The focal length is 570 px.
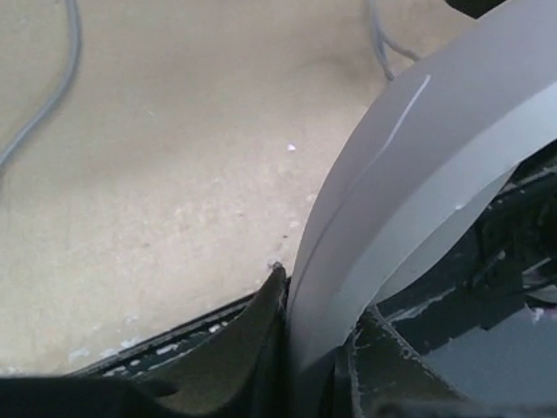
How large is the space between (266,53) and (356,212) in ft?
1.107

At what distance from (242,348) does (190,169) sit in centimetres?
31.6

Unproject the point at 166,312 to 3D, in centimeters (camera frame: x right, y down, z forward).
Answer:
(-7.5, 7.1, 41.2)

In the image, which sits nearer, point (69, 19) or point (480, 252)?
point (69, 19)

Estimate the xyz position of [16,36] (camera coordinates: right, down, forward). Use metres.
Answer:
(-0.147, -0.098, 0.340)

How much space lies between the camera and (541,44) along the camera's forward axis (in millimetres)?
78

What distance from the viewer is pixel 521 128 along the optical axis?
3.00 inches

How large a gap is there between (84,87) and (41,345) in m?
0.162

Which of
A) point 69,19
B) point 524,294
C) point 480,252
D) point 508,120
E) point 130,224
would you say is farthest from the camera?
point 524,294

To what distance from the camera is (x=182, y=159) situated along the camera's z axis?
1.299 feet

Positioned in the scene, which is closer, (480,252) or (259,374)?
(259,374)

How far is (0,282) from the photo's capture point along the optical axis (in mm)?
362

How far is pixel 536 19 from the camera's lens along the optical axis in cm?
8.3

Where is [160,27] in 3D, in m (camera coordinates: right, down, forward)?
(-0.074, -0.116, 0.373)

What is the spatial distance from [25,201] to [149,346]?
0.126 m

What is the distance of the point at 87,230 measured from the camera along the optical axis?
0.378m

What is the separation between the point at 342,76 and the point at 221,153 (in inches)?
4.50

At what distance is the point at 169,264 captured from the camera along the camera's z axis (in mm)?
407

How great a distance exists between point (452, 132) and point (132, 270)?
1.116ft

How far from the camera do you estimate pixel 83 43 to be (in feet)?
1.166

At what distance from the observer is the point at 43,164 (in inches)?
14.16

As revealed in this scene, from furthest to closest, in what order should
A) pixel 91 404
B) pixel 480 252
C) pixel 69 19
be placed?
pixel 480 252, pixel 69 19, pixel 91 404
